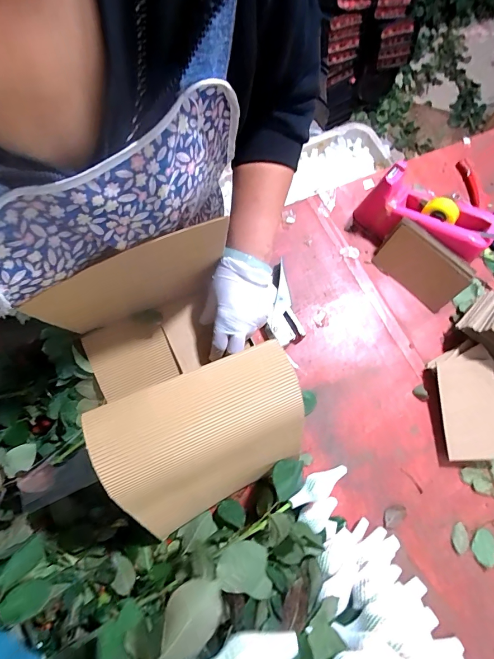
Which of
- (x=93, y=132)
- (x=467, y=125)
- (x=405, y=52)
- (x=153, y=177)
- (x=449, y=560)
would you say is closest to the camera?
(x=93, y=132)

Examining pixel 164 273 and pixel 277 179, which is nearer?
pixel 277 179

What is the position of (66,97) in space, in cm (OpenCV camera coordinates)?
(-10.4, -13.4, 20.7)

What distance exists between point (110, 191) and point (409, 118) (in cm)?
189.5

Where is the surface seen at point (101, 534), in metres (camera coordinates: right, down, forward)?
(-0.187, 0.265, 0.445)

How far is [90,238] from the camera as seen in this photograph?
30.2cm

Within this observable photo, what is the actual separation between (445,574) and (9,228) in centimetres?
63.6

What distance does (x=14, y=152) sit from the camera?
8.20 inches

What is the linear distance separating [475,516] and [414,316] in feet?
1.020

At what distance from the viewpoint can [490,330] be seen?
1.662 feet

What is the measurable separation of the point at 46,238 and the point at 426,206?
55.1 centimetres

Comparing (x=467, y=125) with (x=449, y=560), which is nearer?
(x=449, y=560)

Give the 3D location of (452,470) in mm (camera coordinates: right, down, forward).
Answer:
(307, 210, 518)

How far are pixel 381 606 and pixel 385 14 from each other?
5.858ft

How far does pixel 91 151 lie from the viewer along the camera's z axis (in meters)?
0.231

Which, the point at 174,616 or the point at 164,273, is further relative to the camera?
the point at 164,273

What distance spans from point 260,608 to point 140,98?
1.636 ft

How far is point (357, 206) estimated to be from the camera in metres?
0.645

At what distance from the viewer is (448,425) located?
0.510 m

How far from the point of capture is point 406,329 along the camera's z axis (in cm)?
58.6

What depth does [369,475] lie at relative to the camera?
20.29 inches

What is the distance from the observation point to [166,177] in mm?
276

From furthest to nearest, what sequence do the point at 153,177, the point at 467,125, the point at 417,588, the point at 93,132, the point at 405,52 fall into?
the point at 467,125
the point at 405,52
the point at 417,588
the point at 153,177
the point at 93,132
